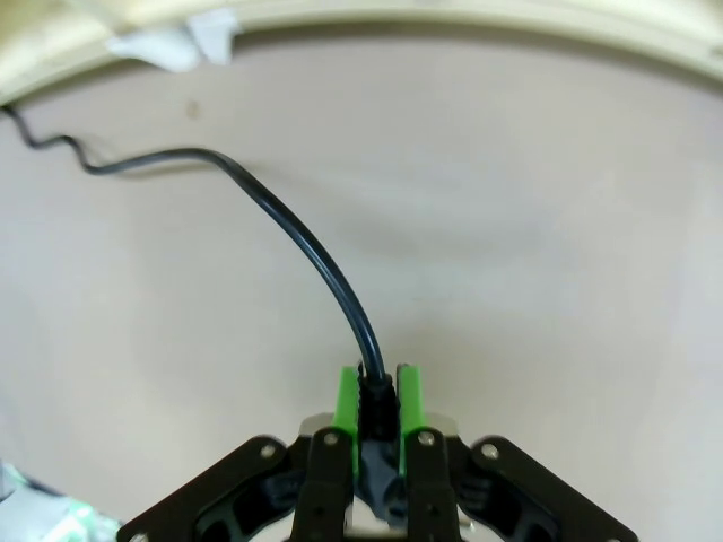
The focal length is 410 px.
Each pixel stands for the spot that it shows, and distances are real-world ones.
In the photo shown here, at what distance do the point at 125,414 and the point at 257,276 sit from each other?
16.8 centimetres

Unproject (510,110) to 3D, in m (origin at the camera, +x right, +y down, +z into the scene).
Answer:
(0.093, -0.108, 0.232)

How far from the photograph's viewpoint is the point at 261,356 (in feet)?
0.856

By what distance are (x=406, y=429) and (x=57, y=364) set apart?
342 mm

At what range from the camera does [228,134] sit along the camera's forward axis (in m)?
0.256

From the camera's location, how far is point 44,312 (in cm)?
28.8

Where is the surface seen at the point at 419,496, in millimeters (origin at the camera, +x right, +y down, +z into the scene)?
(12, 46, 78)

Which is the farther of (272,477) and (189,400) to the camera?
(189,400)

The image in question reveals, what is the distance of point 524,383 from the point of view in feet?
0.790

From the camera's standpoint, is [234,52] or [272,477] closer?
[272,477]

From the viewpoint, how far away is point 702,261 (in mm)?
219

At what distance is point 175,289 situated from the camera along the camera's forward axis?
267 millimetres

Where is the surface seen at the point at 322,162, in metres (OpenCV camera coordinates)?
(-0.025, -0.074, 0.249)

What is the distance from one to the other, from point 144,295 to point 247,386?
0.338ft

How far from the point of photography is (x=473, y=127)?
0.773 feet

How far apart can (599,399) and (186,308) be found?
28.9cm

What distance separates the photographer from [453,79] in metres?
0.235

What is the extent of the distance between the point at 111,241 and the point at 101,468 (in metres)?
0.206

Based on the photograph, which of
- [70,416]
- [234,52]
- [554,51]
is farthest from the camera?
[70,416]

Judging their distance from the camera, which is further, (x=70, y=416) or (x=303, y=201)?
(x=70, y=416)

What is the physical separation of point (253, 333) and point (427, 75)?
0.203 m

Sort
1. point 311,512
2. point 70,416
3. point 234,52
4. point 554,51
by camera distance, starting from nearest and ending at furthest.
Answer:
point 311,512 → point 554,51 → point 234,52 → point 70,416

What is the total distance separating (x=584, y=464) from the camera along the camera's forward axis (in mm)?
238
